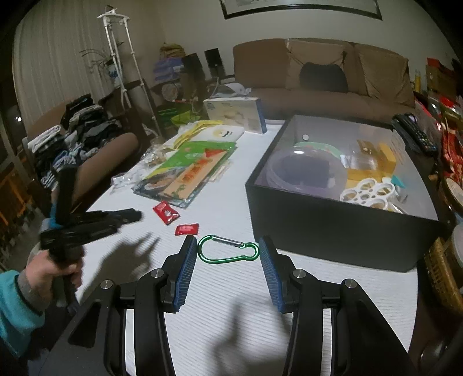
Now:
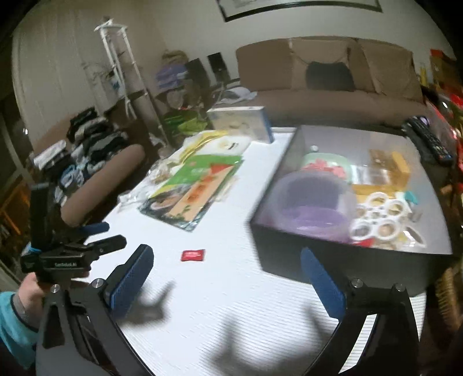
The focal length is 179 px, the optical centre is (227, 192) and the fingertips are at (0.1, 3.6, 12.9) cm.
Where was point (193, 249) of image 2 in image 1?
[187, 224]
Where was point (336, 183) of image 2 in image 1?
[328, 159]
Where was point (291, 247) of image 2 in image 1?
[287, 207]
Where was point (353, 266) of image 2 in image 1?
[348, 227]
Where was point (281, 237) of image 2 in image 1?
[277, 196]
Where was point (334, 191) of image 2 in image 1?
[325, 165]
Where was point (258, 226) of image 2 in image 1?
[255, 186]
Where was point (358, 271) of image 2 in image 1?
[353, 234]
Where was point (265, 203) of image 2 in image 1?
[262, 170]
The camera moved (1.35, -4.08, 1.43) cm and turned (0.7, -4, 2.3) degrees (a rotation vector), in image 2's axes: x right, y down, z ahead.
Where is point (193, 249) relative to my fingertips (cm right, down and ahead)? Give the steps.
In image 1: (187, 224)
Lens distortion: too large to triangulate
Depth by eye ≈ 32.4 cm
Right of the camera ≈ -6.4 cm
Down from the camera ≈ 10.9 cm
Offset = (right, down, depth) − fingertips = (-6.4, 10.9, 32.4) − (0.1, 3.6, 12.9) = (-6.5, 7.3, 19.5) cm
Between the fingers? no
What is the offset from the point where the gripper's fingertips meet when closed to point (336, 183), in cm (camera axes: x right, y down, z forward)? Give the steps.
In image 1: (328, 159)
Lens distortion: too large to triangulate
Depth by eye ≈ 20.8 cm
Right of the camera ≈ 14.8 cm
Down from the camera ≈ -1.2 cm
Offset = (right, down, depth) − fingertips = (14.8, -1.2, 20.8) − (0.1, 3.6, 12.9) = (14.7, -4.8, 7.9) cm
Between the fingers? no
